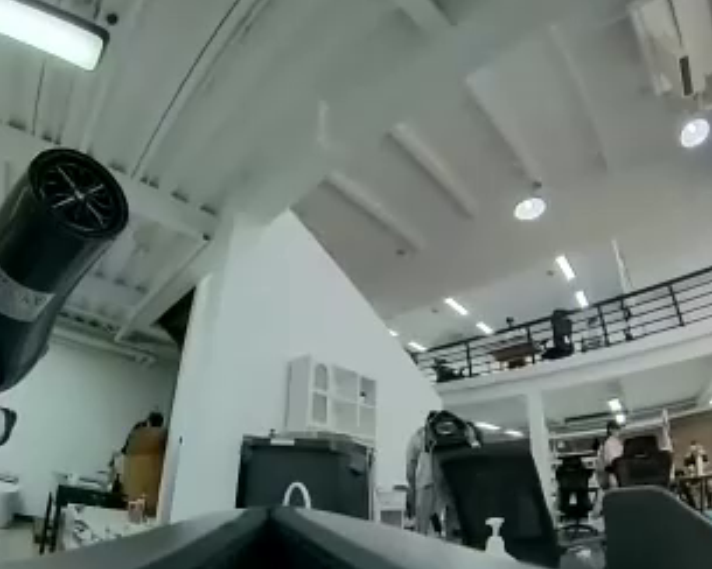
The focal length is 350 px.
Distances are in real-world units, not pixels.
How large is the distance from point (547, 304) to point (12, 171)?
10.01 m

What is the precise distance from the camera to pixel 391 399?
4.12 meters

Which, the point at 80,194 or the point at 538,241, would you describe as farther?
the point at 538,241

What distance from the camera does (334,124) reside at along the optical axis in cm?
169.9

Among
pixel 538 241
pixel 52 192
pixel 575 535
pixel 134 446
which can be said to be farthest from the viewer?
pixel 538 241

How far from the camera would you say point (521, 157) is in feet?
20.54

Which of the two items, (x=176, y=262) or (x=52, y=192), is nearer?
(x=52, y=192)

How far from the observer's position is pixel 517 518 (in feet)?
3.42

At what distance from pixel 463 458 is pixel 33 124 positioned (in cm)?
287.7

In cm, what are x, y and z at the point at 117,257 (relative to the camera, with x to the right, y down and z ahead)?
(-216.2, -30.5, 278.0)

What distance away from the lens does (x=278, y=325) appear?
317.8 centimetres

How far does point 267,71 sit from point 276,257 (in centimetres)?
208.2

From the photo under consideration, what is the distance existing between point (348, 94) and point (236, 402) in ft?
5.33

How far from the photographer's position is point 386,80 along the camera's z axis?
147.4cm

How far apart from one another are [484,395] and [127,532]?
20.707 feet

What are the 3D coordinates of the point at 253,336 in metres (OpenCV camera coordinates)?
(-0.561, 0.287, 1.867)

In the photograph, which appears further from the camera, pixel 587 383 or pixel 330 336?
pixel 587 383

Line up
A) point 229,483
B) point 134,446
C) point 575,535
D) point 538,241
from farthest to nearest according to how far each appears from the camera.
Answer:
point 538,241 → point 575,535 → point 134,446 → point 229,483

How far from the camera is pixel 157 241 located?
8.694 ft

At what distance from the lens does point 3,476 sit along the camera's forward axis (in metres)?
2.41

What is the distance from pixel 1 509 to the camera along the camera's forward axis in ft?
7.03

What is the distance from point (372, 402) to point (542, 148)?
5.42 m

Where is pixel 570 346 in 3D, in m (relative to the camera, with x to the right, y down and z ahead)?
(3.949, 1.018, 6.170)
